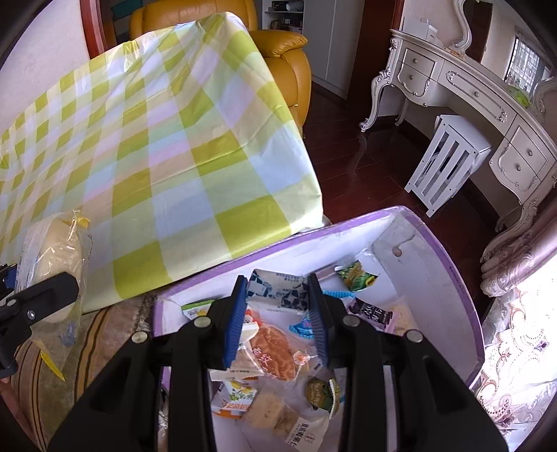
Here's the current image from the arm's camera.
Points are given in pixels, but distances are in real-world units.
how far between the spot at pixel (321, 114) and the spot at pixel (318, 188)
148.5 centimetres.
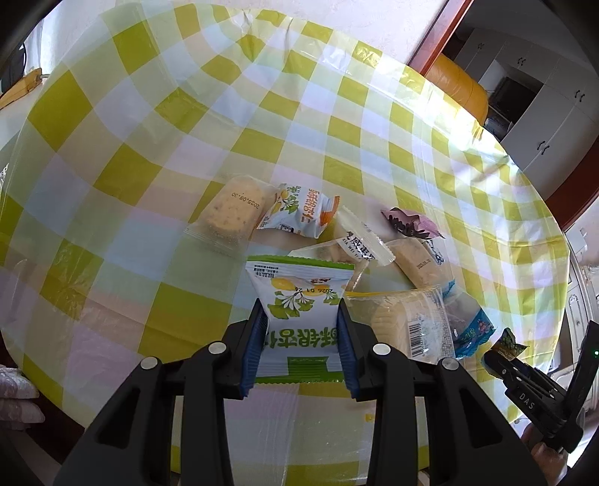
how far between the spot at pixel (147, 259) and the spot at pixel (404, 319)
19.4 centimetres.
